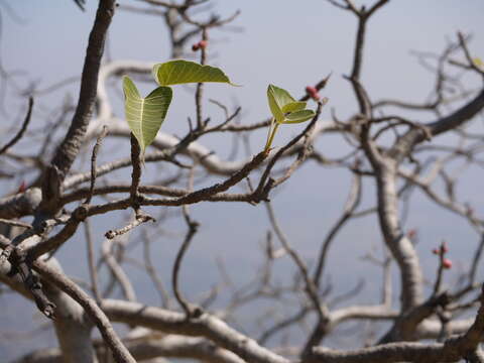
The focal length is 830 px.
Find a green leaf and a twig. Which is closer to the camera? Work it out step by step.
Green leaf: pixel (187, 73), depth ≈ 80.9 cm
Twig: pixel (94, 161), depth ≈ 96.5 cm
Comparison: 80.9 < 96.5
Answer: green leaf
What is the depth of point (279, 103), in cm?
83.6
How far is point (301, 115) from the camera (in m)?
0.850
